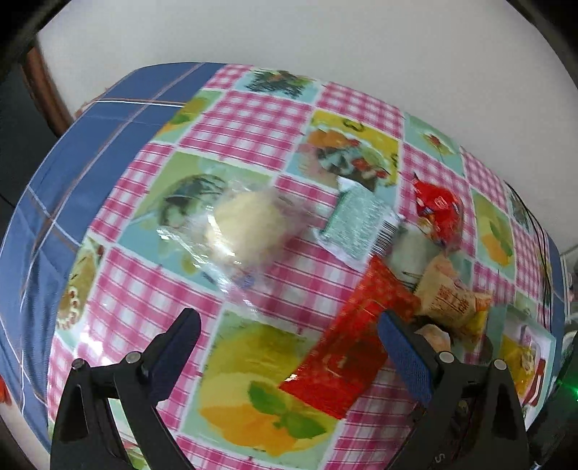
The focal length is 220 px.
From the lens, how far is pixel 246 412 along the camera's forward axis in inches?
5.15

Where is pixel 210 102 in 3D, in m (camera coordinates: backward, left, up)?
(-0.236, 0.103, 0.193)

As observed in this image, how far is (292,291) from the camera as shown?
16.8 cm

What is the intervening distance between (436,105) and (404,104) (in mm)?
55

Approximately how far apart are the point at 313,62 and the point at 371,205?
27.0 cm

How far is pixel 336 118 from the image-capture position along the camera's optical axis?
237 millimetres

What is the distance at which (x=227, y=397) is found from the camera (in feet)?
0.44

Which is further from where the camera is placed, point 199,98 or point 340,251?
point 199,98

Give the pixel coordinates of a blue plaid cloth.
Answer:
[72,163]

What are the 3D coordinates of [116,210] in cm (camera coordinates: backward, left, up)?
(-17.4, 17.4, 3.9)

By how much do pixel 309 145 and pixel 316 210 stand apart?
79 mm

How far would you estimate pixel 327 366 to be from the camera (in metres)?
0.14

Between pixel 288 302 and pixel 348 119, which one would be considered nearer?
pixel 288 302

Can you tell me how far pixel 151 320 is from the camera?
0.479 ft

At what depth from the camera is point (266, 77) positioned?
0.845 feet

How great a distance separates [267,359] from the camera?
0.485 feet

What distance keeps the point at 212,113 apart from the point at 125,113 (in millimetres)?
170
